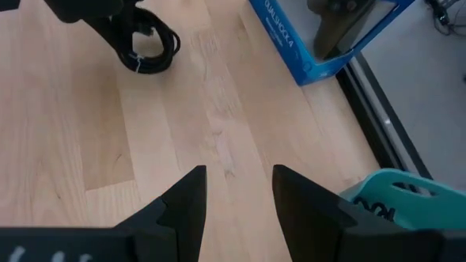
Input: Where would the teal bin at (430, 208) land, top or bottom, once the image is given a quarter-turn clockwise?
Output: bottom
Input: Looking at this photo's reflection in a mirror, which side of the picture is the teal bin at (430, 208) on, left or right?
Output: left
